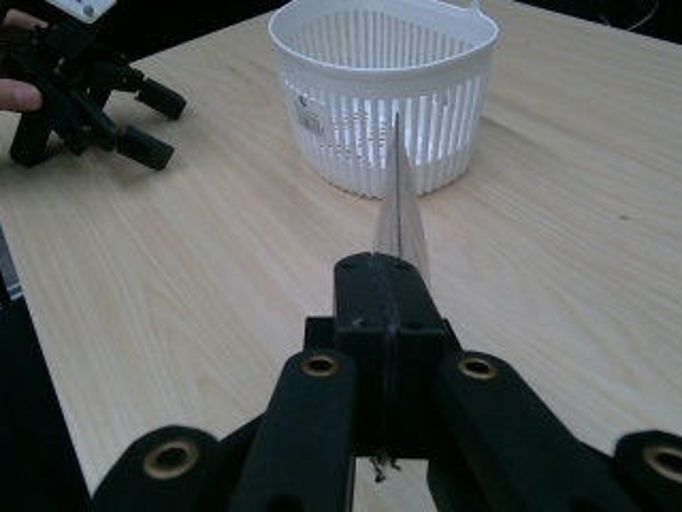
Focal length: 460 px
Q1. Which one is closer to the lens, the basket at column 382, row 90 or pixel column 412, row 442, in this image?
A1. Pixel column 412, row 442.

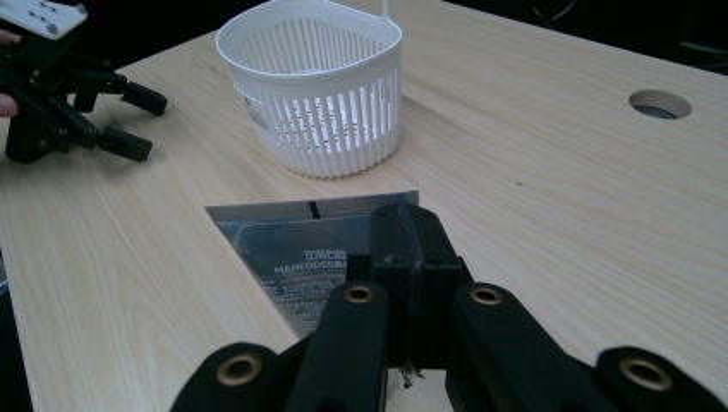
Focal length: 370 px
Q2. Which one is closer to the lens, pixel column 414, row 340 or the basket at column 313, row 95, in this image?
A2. Pixel column 414, row 340.

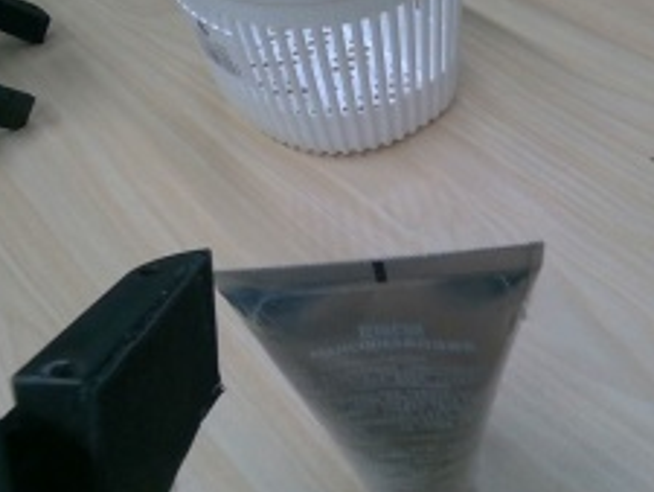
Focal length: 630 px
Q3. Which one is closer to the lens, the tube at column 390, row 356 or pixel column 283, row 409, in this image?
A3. The tube at column 390, row 356.

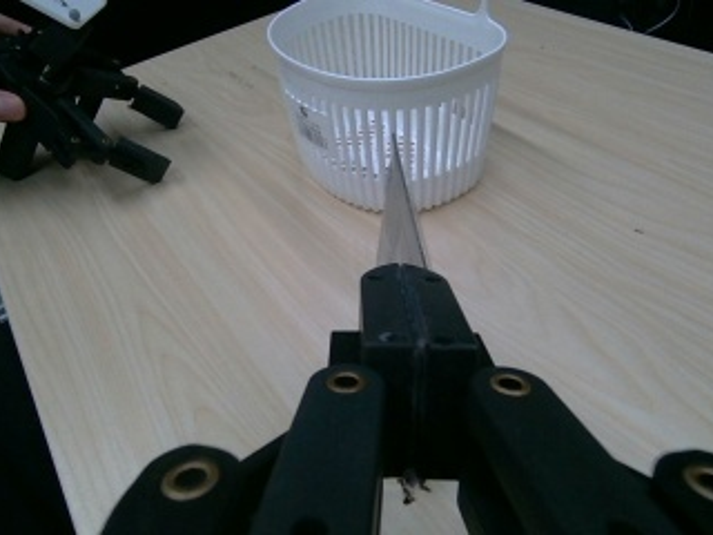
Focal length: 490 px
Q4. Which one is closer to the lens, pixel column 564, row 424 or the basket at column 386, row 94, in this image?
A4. Pixel column 564, row 424.

